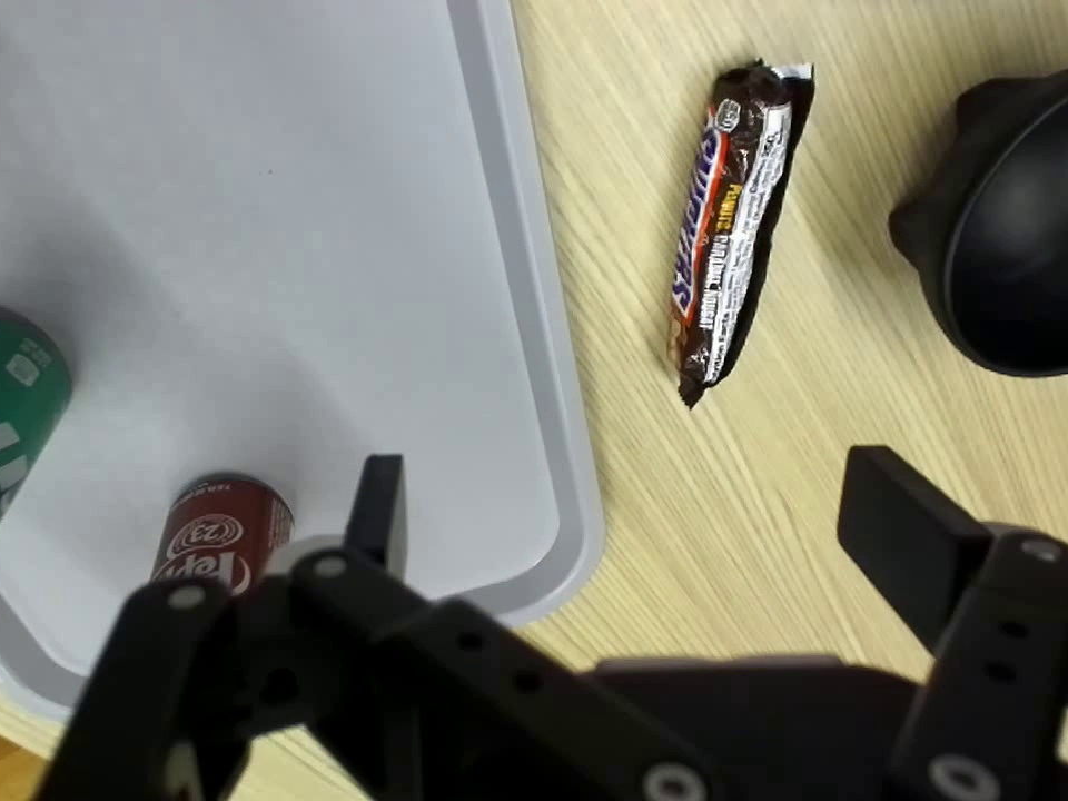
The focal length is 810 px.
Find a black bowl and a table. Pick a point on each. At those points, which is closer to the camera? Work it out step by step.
Black bowl: at (1065, 213), depth ≈ 33.2 cm
Table: at (696, 491), depth ≈ 41.3 cm
Depths: 33.2 < 41.3
Closer: black bowl
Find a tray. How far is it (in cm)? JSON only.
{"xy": [330, 255], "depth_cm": 32.1}
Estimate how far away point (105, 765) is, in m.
0.078
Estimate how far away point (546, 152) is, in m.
0.315
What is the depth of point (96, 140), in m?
0.288
